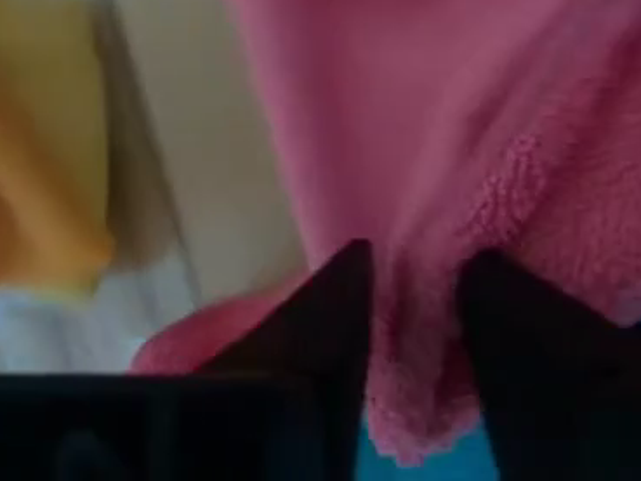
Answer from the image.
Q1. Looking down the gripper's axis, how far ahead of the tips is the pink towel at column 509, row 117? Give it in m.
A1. 0.009m

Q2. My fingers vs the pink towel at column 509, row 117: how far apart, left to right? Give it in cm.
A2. 1.6cm right

